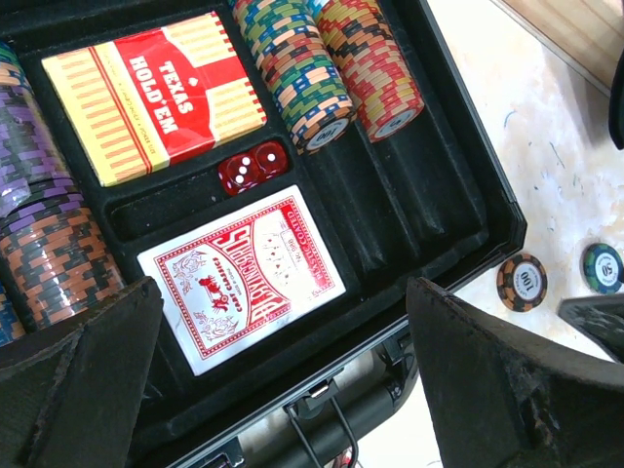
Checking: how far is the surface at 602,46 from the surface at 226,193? 32.4 cm.
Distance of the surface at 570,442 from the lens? 6.7 cm.
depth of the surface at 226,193 23.0 cm.
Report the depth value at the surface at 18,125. 16.5 cm.
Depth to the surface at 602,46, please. 34.5 cm.
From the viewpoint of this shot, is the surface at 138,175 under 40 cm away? Yes.
